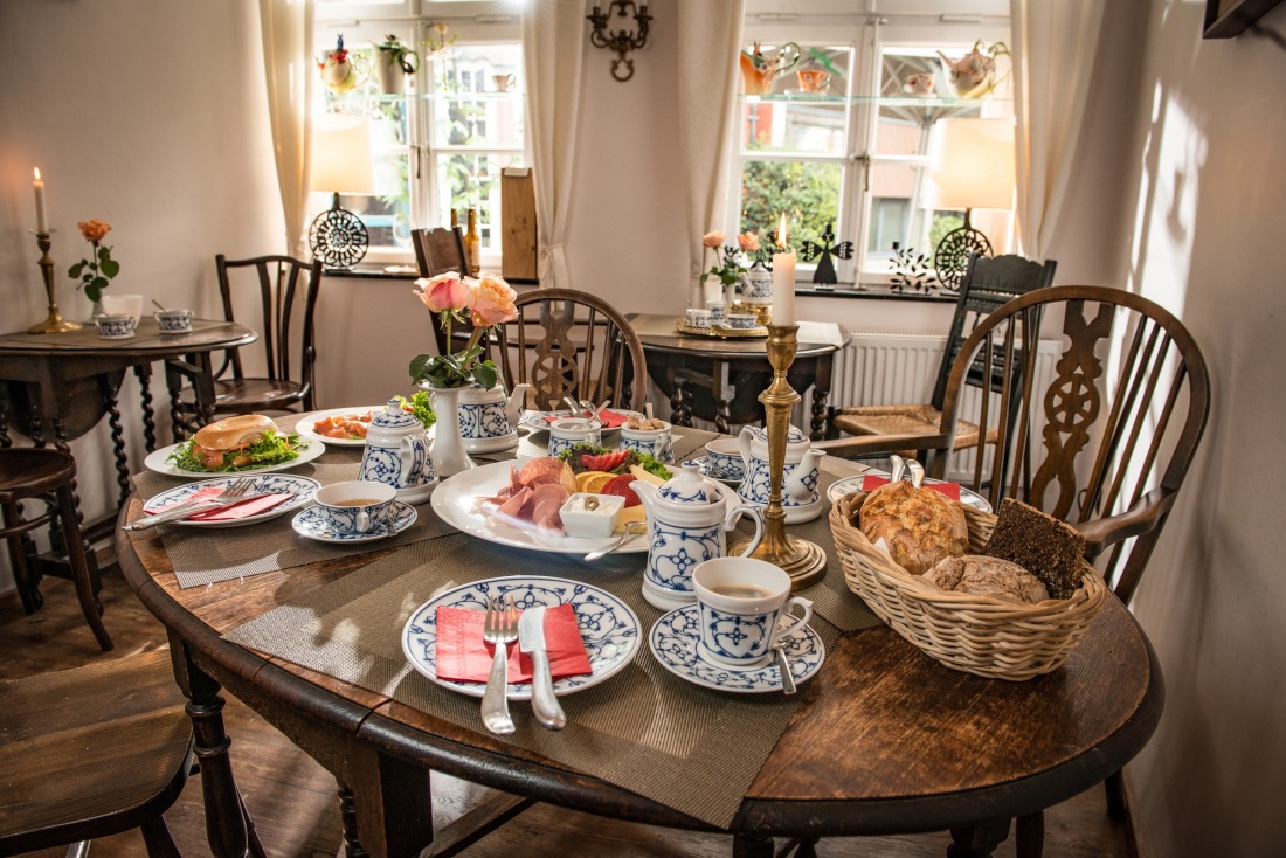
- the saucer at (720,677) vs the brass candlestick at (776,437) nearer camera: saucer
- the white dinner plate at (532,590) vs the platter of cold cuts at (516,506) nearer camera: white dinner plate
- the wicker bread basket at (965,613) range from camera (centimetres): 80.0
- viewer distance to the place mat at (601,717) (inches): 30.8
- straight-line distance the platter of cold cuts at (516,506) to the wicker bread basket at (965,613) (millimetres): 500
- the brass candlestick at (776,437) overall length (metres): 0.256
